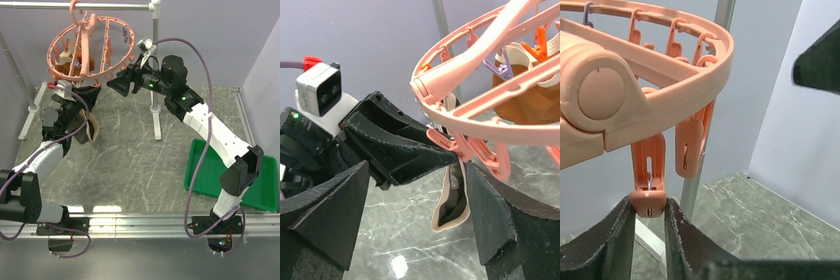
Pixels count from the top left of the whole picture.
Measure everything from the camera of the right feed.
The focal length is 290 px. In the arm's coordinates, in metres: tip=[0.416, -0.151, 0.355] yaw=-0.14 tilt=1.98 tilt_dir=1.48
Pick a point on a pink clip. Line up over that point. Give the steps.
Pink clip: at (648, 171)
Spot straight below the gripper: (649, 203)
Offset right in the image ≈ -0.003 m
Offset up in the image ≈ 0.002 m
Image right, in the arm's axes = (cos(yaw), sin(yaw)) = (cos(-0.14), sin(-0.14)) = (0.990, -0.140)
Image up, in the arm's axes = (-sin(yaw), cos(yaw)) = (0.140, 0.990)
Move = offset right × image right + offset up × image up = -0.003 × (0.990, -0.140) + 0.002 × (0.140, 0.990) = (-0.003, 0.002) m
Target = tip + move = (0.416, -0.151) + (-0.003, 0.002) = (0.413, -0.149) m
Distance to move = √((-0.003)² + 0.002²) = 0.004 m
Lined up already (within 0.02 m)? 0.004 < 0.02, so yes
